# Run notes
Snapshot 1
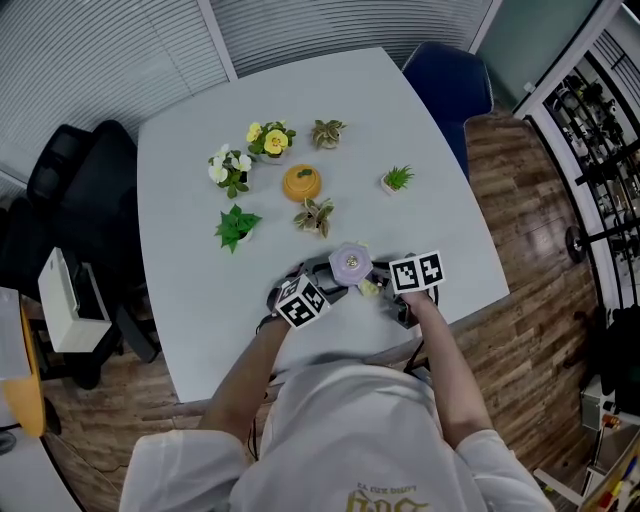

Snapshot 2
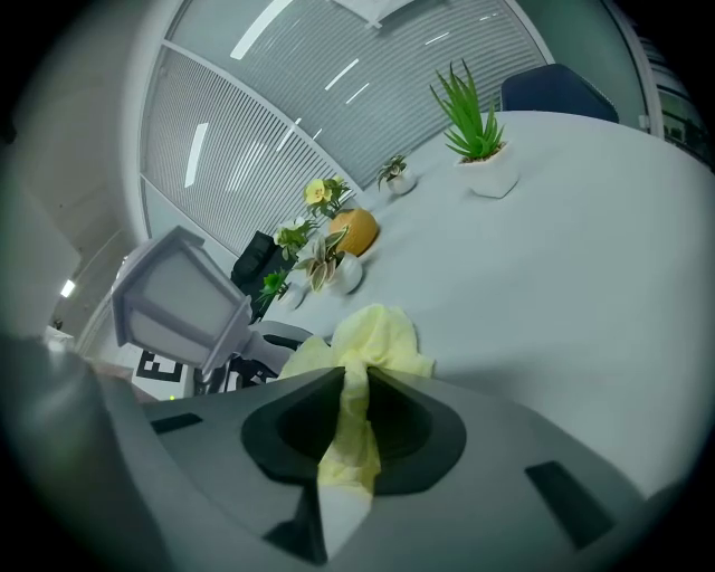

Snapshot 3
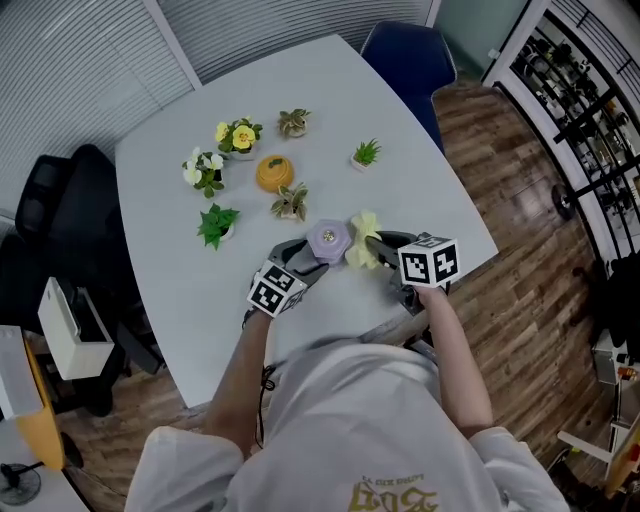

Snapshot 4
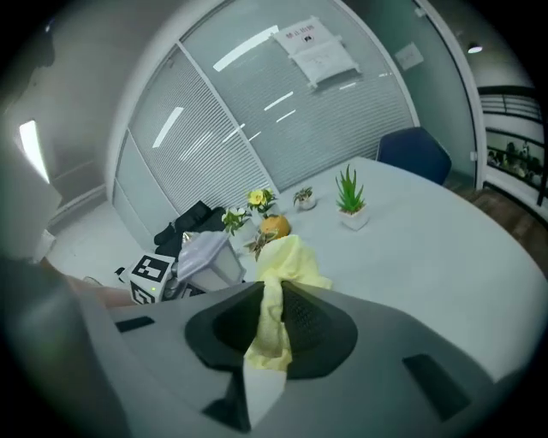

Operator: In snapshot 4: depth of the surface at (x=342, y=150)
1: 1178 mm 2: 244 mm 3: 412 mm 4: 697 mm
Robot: 4: 697 mm
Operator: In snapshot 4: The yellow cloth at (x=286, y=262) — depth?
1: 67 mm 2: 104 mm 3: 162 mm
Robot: 2: 104 mm
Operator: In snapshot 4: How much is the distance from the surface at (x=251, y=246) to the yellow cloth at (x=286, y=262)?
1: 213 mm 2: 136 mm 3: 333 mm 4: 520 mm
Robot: 1: 213 mm
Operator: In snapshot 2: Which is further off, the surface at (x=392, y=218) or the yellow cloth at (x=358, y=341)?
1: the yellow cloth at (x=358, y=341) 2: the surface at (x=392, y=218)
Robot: 2: the surface at (x=392, y=218)
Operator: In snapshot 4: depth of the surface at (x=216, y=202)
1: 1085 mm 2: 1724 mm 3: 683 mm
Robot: 1: 1085 mm
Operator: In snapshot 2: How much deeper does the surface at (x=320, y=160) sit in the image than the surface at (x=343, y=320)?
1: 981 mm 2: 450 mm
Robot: 2: 450 mm
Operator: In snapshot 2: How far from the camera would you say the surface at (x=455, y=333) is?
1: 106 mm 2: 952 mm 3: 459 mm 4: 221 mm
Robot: 1: 106 mm
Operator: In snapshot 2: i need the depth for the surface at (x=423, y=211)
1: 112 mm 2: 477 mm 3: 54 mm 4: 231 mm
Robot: 4: 231 mm
